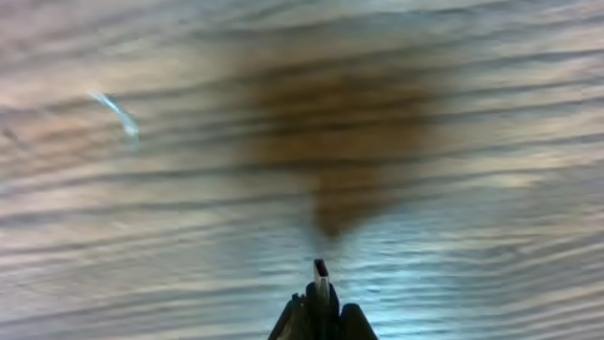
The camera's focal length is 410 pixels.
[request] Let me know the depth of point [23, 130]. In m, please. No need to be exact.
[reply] 0.12 m
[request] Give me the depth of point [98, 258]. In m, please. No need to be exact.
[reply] 0.13 m
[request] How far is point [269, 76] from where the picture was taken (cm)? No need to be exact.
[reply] 11 cm
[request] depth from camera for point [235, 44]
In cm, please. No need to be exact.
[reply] 11 cm
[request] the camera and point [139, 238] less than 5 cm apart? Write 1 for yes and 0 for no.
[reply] 0
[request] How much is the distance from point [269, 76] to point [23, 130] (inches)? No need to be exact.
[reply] 3 in
